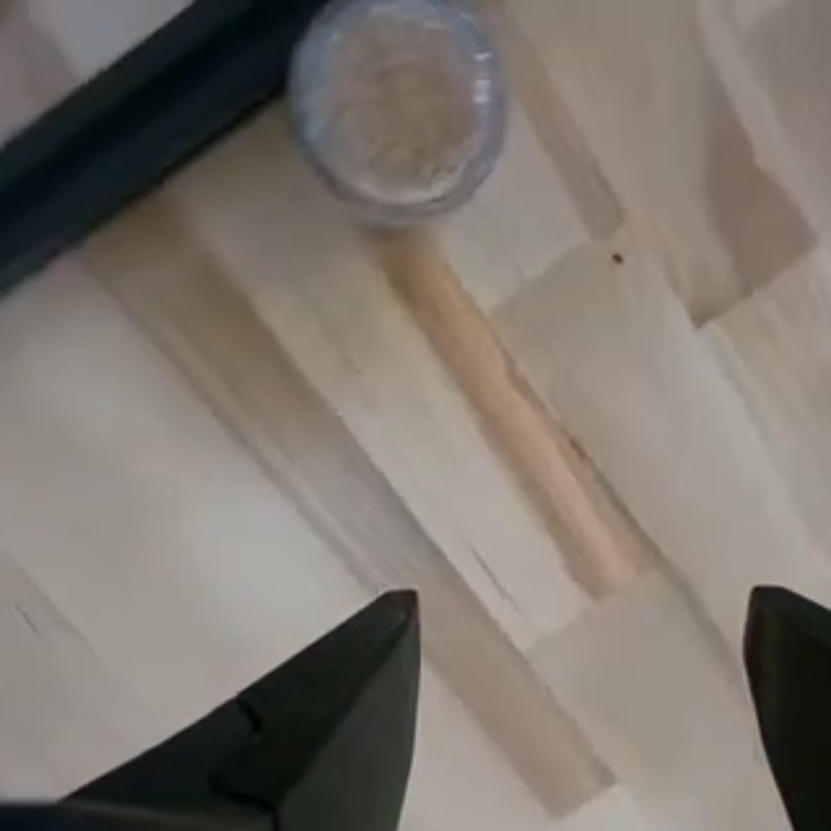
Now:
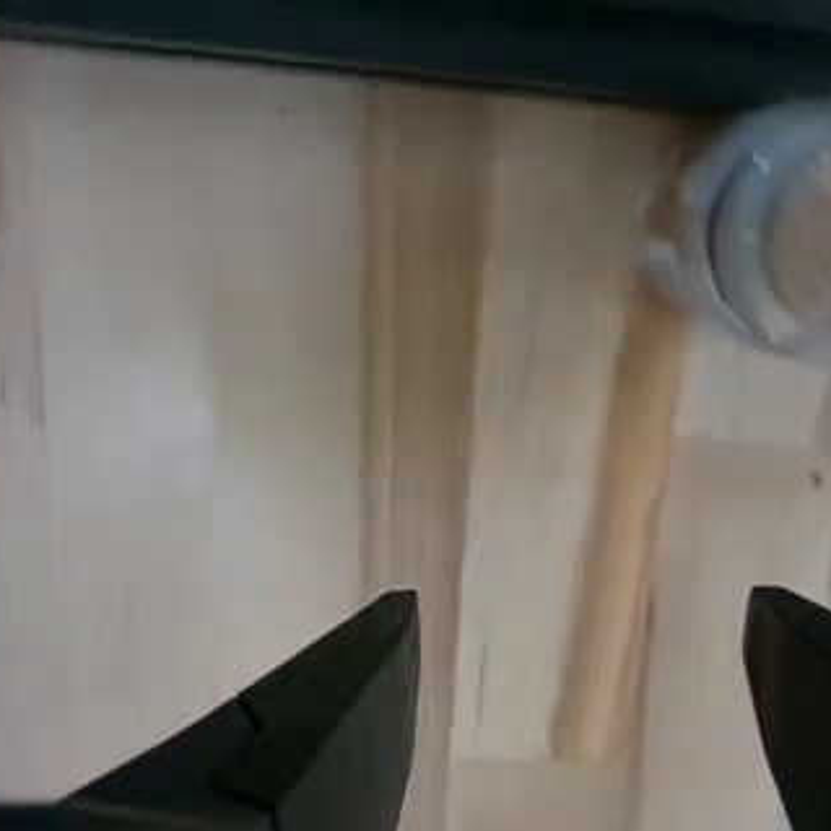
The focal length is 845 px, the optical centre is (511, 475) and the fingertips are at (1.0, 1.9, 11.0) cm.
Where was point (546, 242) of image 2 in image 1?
[281, 251]
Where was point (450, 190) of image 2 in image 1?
[187, 273]
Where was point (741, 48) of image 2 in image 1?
[267, 24]
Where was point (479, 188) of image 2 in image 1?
[204, 252]
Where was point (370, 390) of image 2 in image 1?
[240, 436]
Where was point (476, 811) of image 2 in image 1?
[569, 676]
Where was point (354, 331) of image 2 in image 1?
[202, 410]
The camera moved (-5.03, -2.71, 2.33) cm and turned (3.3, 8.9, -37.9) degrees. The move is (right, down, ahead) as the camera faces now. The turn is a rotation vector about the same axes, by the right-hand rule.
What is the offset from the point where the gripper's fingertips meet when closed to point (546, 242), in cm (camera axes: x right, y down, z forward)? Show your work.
Match in image 1: (281, 251)
Lens distortion: small
With the camera's turn undone = (281, 251) rotated by (-3.3, -8.9, 37.9) degrees = (328, 154)
Parallax in x = 328 - 546 = -218 px
Pixels from centre = 328 - 511 = -183 px
Depth = (focal length × move right - pixels from centre × move ahead) / parallax = (845 × (-5.03) - (-183) × 2.33) / (-218) = (-4250.35 - (-426.39)) / (-218) = -3823.96 / (-218) = 17.5 cm
Right of the camera = (x - centre x) × depth / focal length = (546 - 511) × 17.5 / 845 = 0.7 cm
Down from the camera = (y - centre y) × depth / focal length = (242 - 475) × 17.5 / 845 = -4.8 cm
Offset = (right, down, depth) - fingertips = (0.7, -4.8, 17.5) - (1.0, 1.9, 11.0) = (-0.3, -6.7, 6.5) cm
Would the fingertips close on that exact spot? no
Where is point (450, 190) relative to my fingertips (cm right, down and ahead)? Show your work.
Match in image 1: (187, 273)
Lens distortion: small
With the camera's turn undone = (187, 273) rotated by (-3.3, -8.9, 37.9) degrees = (235, 106)
Parallax in x = 235 - 450 = -215 px
Pixels from centre = 235 - 511 = -276 px
Depth = (focal length × move right - pixels from centre × move ahead) / parallax = (845 × (-5.03) - (-276) × 2.33) / (-215) = (-4250.35 - (-643.08)) / (-215) = -3607.27 / (-215) = 16.8 cm
Right of the camera = (x - centre x) × depth / focal length = (450 - 511) × 16.8 / 845 = -1.2 cm
Down from the camera = (y - centre y) × depth / focal length = (190 - 475) × 16.8 / 845 = -5.7 cm
Offset = (right, down, depth) - fingertips = (-1.2, -5.7, 16.8) - (1.0, 1.9, 11.0) = (-2.2, -7.6, 5.8) cm
Would the fingertips close on that exact spot? no
